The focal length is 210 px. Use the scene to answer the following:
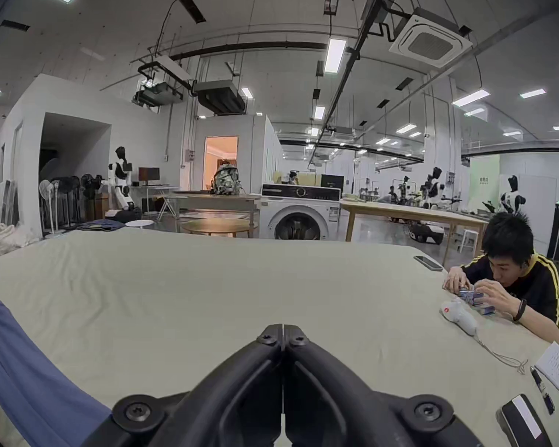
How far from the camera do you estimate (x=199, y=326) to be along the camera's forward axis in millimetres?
365

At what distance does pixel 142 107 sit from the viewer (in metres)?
4.572

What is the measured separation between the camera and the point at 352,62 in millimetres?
3357

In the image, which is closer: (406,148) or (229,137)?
(229,137)

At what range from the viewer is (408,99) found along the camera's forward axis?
17.451ft

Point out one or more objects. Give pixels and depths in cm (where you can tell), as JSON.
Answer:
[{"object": "black case", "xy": [526, 433]}, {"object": "person", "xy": [519, 287]}, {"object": "phone", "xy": [427, 261], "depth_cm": 78.3}]

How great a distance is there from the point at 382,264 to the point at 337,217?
0.794 m

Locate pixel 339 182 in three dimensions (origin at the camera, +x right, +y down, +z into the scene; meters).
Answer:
(2.290, -1.597, 7.774)

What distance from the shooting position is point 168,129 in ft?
18.269

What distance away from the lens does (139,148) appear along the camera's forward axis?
481.5cm

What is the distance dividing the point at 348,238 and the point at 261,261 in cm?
106.7

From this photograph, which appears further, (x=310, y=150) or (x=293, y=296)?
(x=310, y=150)

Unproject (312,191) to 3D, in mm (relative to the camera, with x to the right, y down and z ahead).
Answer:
(239, -234, 1510)

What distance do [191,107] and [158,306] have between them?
23.242 ft

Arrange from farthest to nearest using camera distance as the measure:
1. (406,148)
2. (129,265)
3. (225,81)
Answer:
1. (406,148)
2. (225,81)
3. (129,265)

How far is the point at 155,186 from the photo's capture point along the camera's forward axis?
503.8 cm

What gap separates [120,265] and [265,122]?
6.566 m

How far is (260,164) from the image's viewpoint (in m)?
6.434
